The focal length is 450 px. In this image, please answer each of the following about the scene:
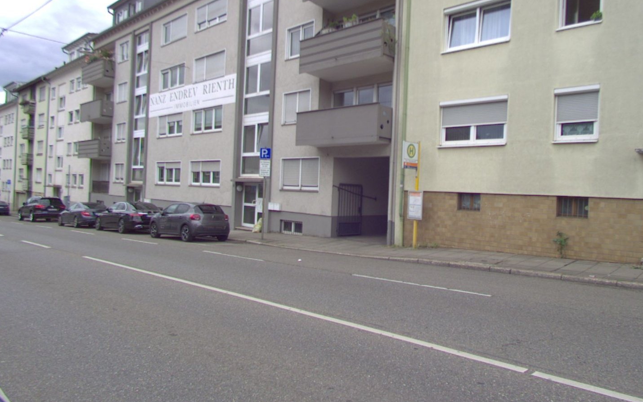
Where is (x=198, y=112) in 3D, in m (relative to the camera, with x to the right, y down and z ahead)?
(-6.65, -4.67, 24.81)

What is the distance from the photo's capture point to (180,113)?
26051 mm

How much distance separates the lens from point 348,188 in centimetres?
1781

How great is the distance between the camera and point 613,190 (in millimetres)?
10350

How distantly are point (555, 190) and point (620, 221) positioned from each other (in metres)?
1.66

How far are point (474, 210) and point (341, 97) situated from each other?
26.7ft

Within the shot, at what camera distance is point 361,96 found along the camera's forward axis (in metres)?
17.9

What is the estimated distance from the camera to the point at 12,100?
56.4 metres

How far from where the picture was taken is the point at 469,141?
1324 cm

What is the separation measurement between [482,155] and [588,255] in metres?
3.83

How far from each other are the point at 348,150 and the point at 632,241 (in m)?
9.46

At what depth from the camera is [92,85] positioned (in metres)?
34.7

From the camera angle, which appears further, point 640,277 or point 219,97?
point 219,97

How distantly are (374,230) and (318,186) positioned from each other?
3256 mm

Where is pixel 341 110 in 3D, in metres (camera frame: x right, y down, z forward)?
(0.71, -3.06, 15.58)

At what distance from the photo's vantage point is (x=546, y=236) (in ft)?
37.7

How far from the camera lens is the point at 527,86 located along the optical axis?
38.9ft

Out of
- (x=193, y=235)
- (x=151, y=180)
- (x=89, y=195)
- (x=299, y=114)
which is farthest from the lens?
(x=89, y=195)

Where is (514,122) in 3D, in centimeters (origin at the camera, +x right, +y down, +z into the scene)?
(539, -211, 1208)

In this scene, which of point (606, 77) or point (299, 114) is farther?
point (299, 114)

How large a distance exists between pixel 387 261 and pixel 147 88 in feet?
73.8

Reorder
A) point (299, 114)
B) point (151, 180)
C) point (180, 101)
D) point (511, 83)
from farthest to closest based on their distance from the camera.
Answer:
point (151, 180) → point (180, 101) → point (299, 114) → point (511, 83)

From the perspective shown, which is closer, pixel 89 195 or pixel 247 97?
pixel 247 97
